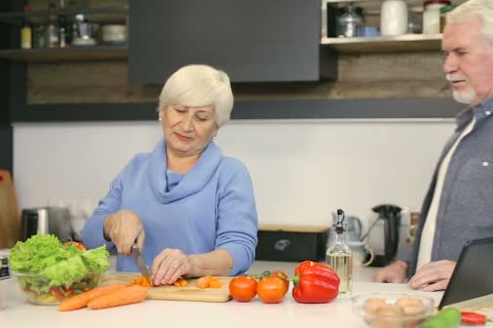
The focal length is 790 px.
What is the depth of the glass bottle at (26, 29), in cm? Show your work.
Endpoints: (26, 4), (26, 49)
True size ≈ 21.5 cm
Size in the image = 49 − 4 = 45 px
Distance from the camera = focal length × true size ÷ size in the image = 790 × 21.5 ÷ 45 = 377.4 cm
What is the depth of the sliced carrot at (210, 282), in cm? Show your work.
Endpoints: (195, 282), (222, 282)
True size ≈ 6.5 cm
Size in the image = 222 − 195 = 27 px
Distance from the camera = focal length × true size ÷ size in the image = 790 × 6.5 ÷ 27 = 190.2 cm
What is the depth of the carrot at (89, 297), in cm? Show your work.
Endpoints: (58, 310), (126, 284)
True size ≈ 16.3 cm
Size in the image = √((126 − 58)² + (310 − 284)²) = 73 px
Distance from the camera = focal length × true size ÷ size in the image = 790 × 16.3 ÷ 73 = 176.4 cm
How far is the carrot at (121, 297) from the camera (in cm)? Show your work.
Endpoints: (87, 304), (147, 292)
True size ≈ 13.9 cm
Size in the image = √((147 − 87)² + (304 − 292)²) = 61 px
Distance from the camera = focal length × true size ÷ size in the image = 790 × 13.9 ÷ 61 = 180.0 cm
